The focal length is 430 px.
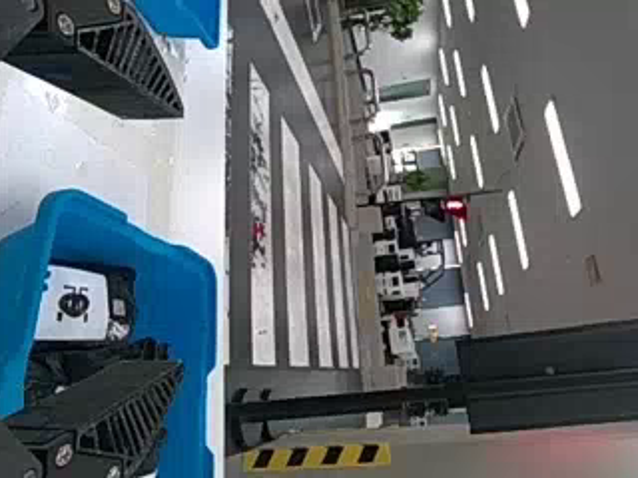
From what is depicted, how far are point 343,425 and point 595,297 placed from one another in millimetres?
2921

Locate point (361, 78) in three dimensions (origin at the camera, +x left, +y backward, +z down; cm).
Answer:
(-81.9, -814.1, -304.5)

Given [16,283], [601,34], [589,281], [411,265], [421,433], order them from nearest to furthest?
1. [16,283]
2. [421,433]
3. [601,34]
4. [589,281]
5. [411,265]

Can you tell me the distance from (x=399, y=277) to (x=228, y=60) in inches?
293.26

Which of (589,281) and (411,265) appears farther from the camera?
(411,265)

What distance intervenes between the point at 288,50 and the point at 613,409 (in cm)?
433.0

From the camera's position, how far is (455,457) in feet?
6.85

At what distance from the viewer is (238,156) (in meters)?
2.87

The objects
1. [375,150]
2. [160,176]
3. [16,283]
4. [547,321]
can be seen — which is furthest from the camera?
[375,150]

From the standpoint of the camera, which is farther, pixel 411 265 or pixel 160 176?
pixel 411 265

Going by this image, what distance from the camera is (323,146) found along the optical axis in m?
5.93

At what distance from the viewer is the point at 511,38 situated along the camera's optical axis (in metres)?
5.59

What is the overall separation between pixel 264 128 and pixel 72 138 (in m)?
3.14

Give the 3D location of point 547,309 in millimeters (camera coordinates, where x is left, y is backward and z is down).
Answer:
(-3003, -5523, 931)

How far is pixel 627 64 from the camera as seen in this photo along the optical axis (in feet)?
9.87

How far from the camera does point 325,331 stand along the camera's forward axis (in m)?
4.58

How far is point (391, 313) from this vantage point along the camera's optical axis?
10.04 m

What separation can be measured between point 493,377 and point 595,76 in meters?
3.20

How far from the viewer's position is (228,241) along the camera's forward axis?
100.68 inches

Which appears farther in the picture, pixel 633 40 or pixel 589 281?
pixel 589 281

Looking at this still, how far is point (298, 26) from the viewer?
5.33m

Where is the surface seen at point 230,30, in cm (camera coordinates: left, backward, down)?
(61.7, -304.6, -146.1)

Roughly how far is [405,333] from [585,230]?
5.79 meters
